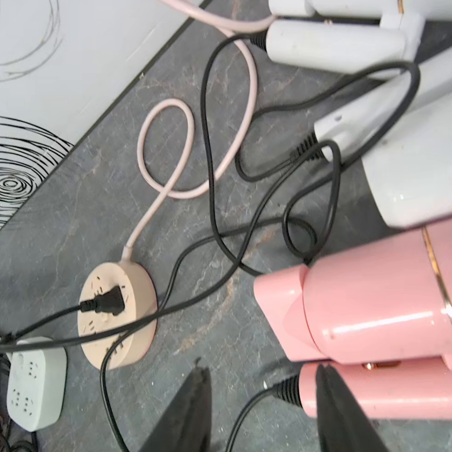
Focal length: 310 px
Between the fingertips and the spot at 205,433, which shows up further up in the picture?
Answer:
The fingertips
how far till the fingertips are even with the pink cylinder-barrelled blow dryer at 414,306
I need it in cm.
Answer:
5.8 centimetres
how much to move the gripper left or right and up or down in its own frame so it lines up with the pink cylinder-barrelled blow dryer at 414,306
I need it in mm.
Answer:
Right 77 millimetres / down 26 millimetres
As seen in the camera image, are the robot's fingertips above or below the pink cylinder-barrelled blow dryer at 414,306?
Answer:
Below
